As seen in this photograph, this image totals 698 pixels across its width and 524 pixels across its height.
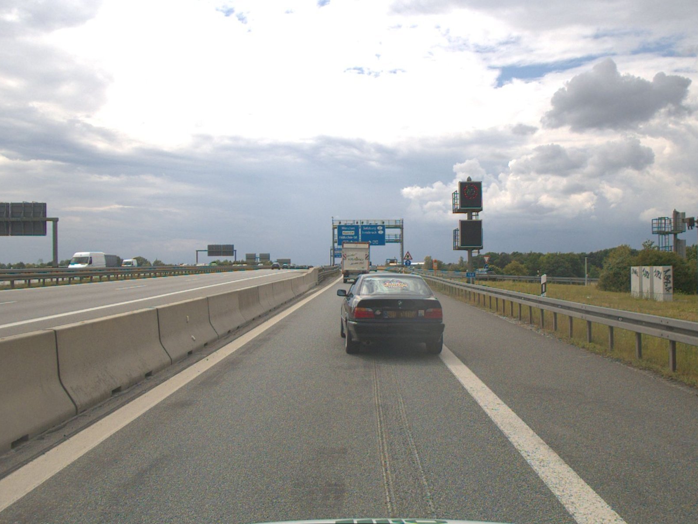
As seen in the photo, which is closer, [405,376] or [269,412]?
[269,412]

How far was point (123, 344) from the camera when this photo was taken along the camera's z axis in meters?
8.86

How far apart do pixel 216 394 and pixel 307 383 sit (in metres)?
1.34

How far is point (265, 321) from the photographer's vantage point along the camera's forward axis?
18.7m

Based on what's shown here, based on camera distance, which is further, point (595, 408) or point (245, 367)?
point (245, 367)

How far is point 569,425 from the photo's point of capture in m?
6.52

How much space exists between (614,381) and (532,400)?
1.97m

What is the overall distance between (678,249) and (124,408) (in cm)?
6219

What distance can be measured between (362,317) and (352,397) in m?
2.90

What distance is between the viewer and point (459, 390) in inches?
339

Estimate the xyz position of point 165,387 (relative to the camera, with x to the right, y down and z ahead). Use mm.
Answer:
(-2253, 1470, 8672)

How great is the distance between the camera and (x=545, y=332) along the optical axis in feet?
55.4

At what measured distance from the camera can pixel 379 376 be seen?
9.70m

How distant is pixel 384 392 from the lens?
8513 millimetres

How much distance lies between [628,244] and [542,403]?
168ft

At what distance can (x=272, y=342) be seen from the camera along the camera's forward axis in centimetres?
1374

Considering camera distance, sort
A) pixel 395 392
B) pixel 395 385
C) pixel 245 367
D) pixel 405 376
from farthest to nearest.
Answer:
pixel 245 367 → pixel 405 376 → pixel 395 385 → pixel 395 392

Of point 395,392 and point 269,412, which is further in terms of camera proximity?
point 395,392

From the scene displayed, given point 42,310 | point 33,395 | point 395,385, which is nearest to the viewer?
point 33,395

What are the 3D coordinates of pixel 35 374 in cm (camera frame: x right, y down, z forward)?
(-286, 97, 644)

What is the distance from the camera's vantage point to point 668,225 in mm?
11587

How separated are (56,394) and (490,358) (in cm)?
700

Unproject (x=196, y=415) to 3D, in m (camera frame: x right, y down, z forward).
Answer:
(-1.56, 1.49, 7.22)
